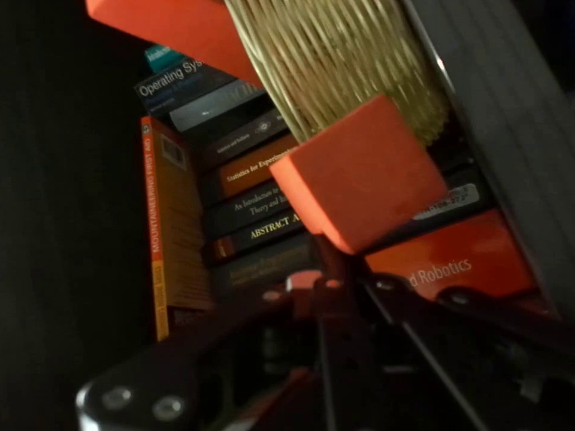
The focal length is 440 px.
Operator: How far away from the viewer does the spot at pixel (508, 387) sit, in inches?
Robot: about 3.2 in
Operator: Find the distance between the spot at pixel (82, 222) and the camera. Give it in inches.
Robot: about 16.6 in
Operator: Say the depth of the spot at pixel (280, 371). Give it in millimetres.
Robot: about 124 mm
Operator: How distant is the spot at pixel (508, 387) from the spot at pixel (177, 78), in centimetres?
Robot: about 39.2 cm
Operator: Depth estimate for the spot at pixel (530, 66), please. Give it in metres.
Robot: about 0.138 m
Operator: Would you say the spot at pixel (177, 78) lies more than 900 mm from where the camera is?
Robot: nope
